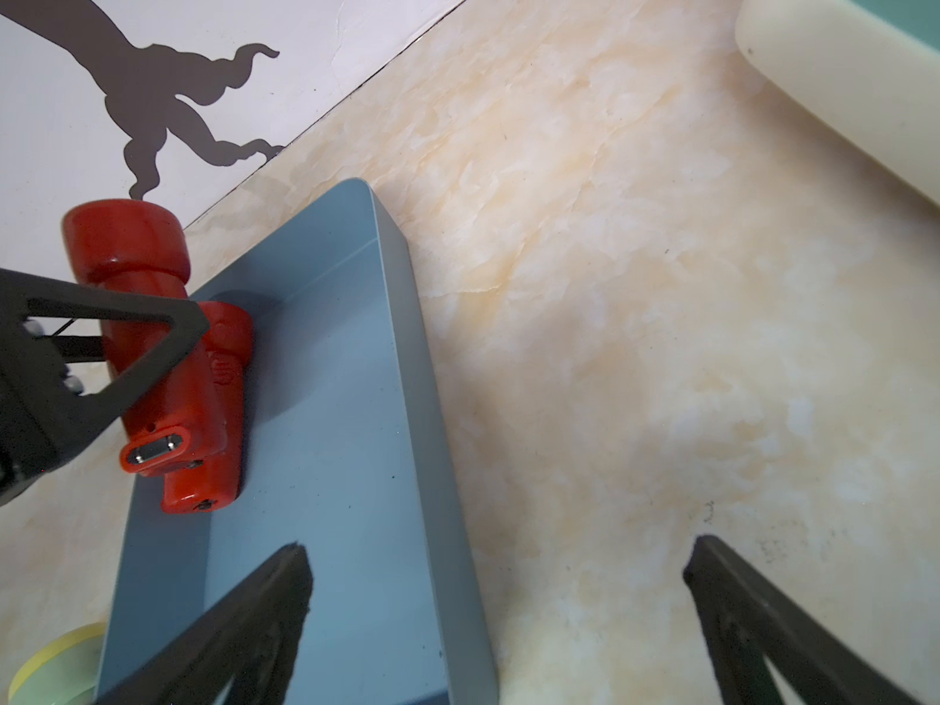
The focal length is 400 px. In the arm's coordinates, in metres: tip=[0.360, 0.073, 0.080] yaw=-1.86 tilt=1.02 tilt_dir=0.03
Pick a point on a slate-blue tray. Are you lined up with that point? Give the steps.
Slate-blue tray: at (348, 463)
Where the gripper would land if it went straight down: (586, 566)
Offset right in the picture ≈ -0.125 m
Offset up in the picture ≈ 0.044 m
Picture right, in the arm's axes = (cos(yaw), sin(yaw)) = (cos(-1.86), sin(-1.86)) = (-0.285, -0.958)
Picture up, in the arm's axes = (-sin(yaw), cos(yaw)) = (0.958, -0.285)
Move = offset right * picture right + offset up * picture up = -0.125 * (-0.285, -0.958) + 0.044 * (0.958, -0.285) = (0.078, 0.107) m
New position = tip + move = (0.360, 0.073) + (0.078, 0.107) = (0.438, 0.180) m
Length of the move = sqrt(0.078^2 + 0.107^2) = 0.132 m
Lined up (within 0.02 m)? 0.132 >= 0.02, so no
